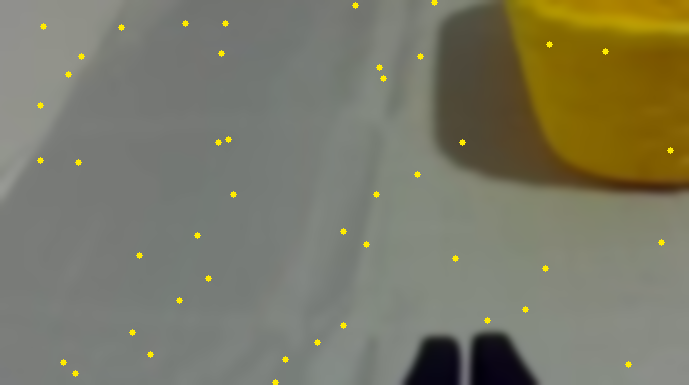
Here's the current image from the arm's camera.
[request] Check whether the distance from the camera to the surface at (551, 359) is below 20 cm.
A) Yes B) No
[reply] B) No
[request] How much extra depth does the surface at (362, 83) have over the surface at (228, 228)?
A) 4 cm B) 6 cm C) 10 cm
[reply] C) 10 cm
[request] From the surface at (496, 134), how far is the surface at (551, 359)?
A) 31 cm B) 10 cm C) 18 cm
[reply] C) 18 cm
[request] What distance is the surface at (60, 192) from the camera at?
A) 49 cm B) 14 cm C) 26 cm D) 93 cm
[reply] A) 49 cm
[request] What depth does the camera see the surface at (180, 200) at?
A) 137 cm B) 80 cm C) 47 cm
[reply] C) 47 cm
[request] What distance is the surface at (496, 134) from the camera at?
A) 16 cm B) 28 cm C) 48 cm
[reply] C) 48 cm
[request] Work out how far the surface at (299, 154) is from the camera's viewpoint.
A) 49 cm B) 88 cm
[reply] A) 49 cm
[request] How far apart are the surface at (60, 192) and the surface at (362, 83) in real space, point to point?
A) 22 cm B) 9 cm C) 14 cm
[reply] A) 22 cm
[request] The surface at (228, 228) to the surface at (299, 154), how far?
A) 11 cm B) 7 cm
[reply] B) 7 cm
